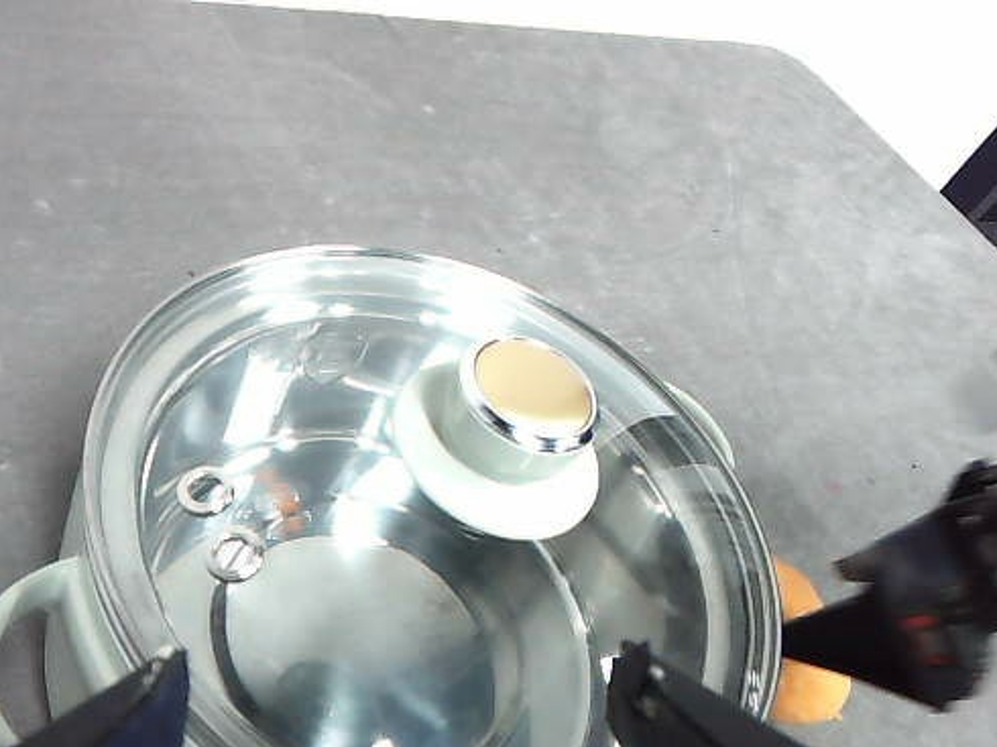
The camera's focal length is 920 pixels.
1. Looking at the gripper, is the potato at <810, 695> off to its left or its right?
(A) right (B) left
A
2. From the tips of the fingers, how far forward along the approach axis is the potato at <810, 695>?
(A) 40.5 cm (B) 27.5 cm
B
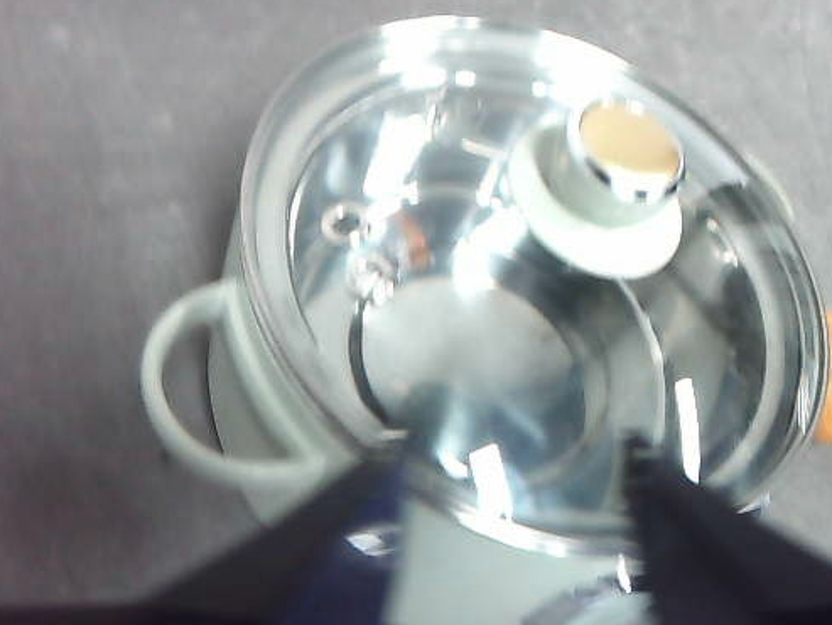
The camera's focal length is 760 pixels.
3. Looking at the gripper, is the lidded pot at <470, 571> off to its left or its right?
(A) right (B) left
B
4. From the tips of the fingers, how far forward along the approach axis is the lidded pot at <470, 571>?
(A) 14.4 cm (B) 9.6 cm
B
